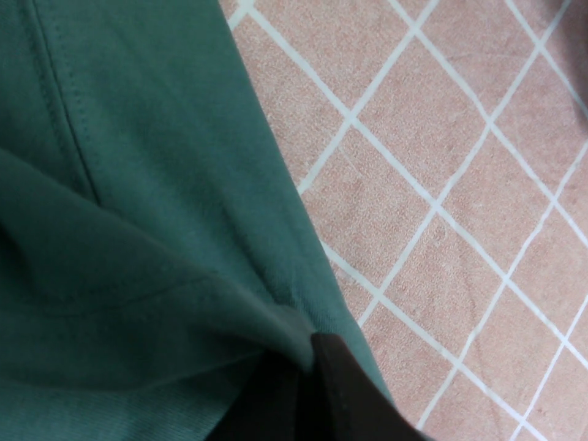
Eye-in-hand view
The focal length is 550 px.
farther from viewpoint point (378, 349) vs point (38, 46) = point (378, 349)
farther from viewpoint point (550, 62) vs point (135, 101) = point (550, 62)
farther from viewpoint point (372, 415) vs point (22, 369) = point (22, 369)
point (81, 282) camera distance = 129 mm
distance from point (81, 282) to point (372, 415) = 79 mm
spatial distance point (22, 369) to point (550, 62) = 216 mm
